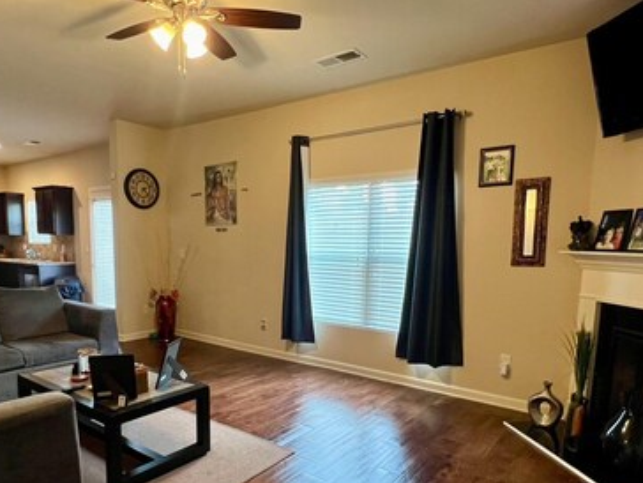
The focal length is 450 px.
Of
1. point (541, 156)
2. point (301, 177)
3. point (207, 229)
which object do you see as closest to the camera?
point (541, 156)

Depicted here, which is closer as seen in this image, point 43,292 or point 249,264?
point 43,292

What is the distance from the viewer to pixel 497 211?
363 cm

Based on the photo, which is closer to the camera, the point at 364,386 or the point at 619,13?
the point at 619,13

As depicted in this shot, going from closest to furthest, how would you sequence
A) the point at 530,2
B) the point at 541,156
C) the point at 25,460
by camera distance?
1. the point at 25,460
2. the point at 530,2
3. the point at 541,156

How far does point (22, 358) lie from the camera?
3.03m

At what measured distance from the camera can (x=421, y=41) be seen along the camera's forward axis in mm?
3428

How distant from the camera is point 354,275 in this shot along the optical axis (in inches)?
171

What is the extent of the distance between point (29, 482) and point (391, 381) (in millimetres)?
3146

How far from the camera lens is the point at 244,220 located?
5069 mm

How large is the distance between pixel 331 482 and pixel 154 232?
13.6 feet

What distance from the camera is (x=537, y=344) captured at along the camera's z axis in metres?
3.40

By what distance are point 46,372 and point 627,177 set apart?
378 centimetres

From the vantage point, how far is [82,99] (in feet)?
14.8

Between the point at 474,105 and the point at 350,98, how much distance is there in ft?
3.74

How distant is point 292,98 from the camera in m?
4.67

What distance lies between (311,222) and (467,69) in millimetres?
1841

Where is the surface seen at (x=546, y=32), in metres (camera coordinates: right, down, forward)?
(1.44, -1.31, 3.31)

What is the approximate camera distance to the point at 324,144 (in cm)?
455

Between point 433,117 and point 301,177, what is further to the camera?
point 301,177

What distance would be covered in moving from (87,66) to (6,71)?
0.73m

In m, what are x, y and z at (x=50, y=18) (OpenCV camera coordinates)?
(-1.72, -1.37, 2.93)

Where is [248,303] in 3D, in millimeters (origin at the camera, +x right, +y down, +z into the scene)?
(-857, 734, 5022)
